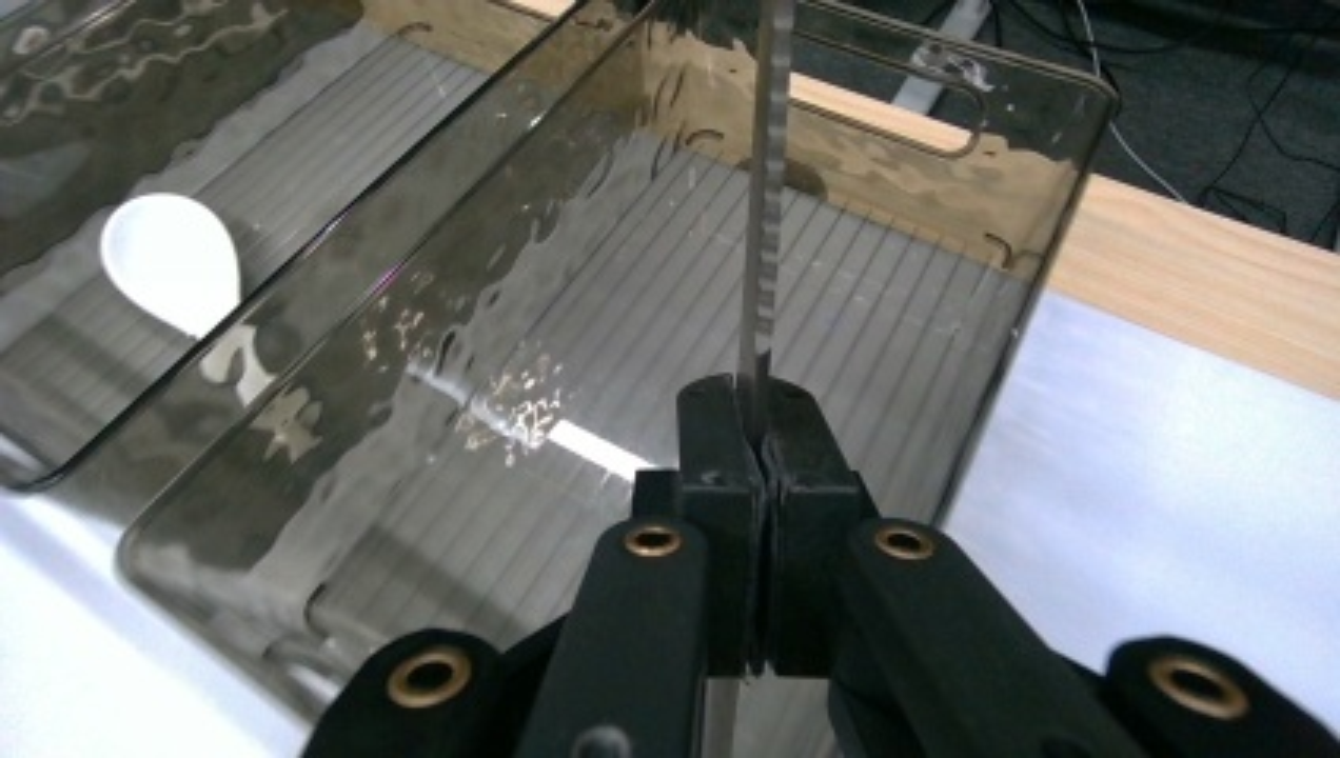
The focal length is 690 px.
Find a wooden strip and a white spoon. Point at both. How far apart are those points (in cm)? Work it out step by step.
Wooden strip: pixel (1202, 285), depth ≈ 27.8 cm
White spoon: pixel (172, 263), depth ≈ 26.2 cm
Gap across the image ≈ 41.0 cm
Depth gap = 27.8 − 26.2 = 1.6 cm
Distance = √(gap across the image² + depth gap²) = √(41.0² + 1.6²) = 41.0 cm
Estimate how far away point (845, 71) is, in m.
0.255
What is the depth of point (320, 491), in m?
0.200
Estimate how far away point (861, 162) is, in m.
0.279
